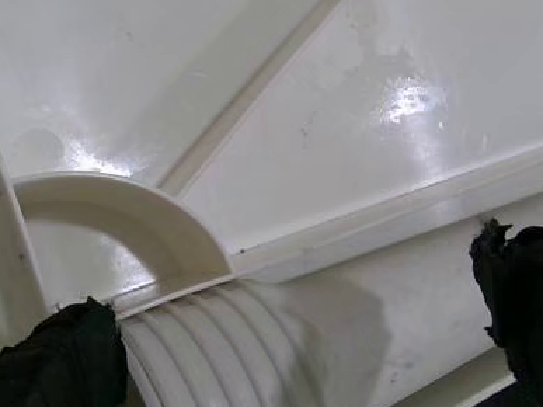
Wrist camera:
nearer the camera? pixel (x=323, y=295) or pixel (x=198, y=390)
Closer: pixel (x=198, y=390)
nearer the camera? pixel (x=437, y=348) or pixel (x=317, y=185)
Closer: pixel (x=437, y=348)
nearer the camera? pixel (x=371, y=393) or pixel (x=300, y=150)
Closer: pixel (x=371, y=393)
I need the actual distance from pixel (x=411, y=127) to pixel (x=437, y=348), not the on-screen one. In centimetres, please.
roughly 7.4 cm
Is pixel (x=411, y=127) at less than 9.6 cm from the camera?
No.
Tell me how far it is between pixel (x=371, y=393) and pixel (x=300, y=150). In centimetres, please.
I get 6.6 cm.
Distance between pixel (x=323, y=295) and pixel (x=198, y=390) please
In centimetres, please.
They're about 3.8 cm apart.
